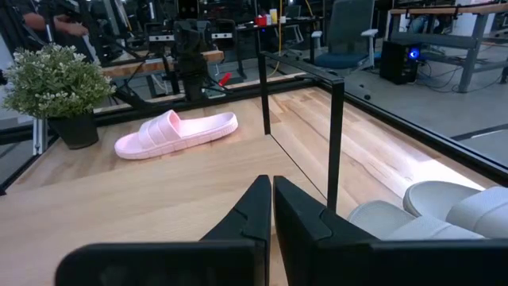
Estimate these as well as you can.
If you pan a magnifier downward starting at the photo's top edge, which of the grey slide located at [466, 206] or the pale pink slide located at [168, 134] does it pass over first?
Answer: The pale pink slide.
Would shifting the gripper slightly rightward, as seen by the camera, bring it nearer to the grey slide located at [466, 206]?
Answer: Yes.
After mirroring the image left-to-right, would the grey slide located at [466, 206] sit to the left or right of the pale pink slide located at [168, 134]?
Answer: Left.
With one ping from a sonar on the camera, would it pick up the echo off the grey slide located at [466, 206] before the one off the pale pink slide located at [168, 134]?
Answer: Yes.
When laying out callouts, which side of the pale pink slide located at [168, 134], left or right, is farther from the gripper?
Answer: Left.
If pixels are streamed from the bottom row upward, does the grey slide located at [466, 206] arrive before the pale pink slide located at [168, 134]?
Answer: Yes.
